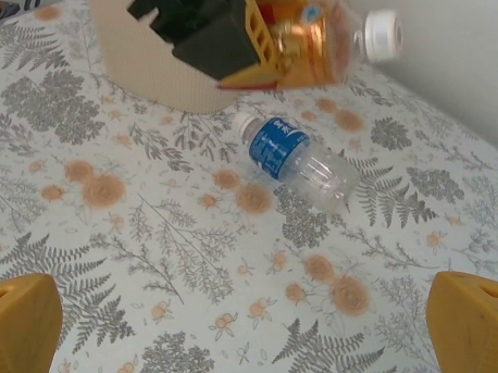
the blue-labelled bottle @ (298, 159) distance from fingertips:
39.3 cm
